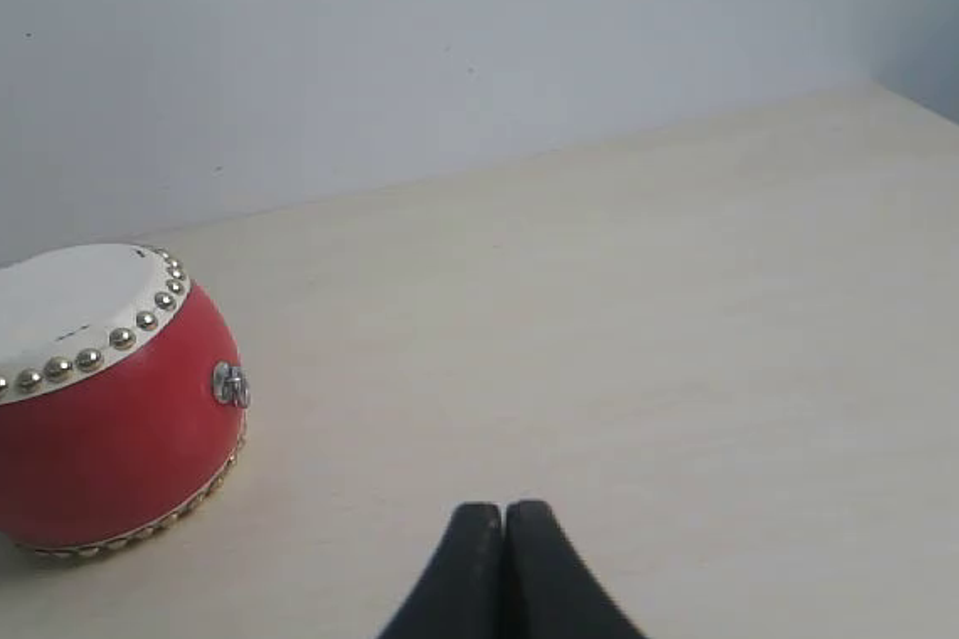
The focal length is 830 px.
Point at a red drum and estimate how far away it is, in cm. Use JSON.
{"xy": [101, 399], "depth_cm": 33.3}
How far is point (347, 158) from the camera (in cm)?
64.1
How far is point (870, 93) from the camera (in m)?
0.67
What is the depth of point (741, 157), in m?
0.61
